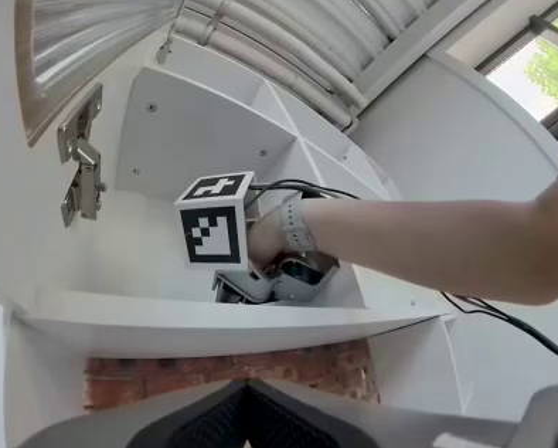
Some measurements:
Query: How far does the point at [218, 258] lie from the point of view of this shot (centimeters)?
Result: About 19.0 cm.
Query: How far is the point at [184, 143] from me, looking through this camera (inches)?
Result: About 13.5 in from the camera.
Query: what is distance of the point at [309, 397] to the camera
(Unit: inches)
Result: I'd estimate 2.9 in.
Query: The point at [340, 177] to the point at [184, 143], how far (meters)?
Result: Best guess: 0.328 m.
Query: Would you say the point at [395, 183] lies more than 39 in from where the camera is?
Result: yes
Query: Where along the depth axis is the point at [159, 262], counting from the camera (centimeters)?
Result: Approximately 33.5 cm.
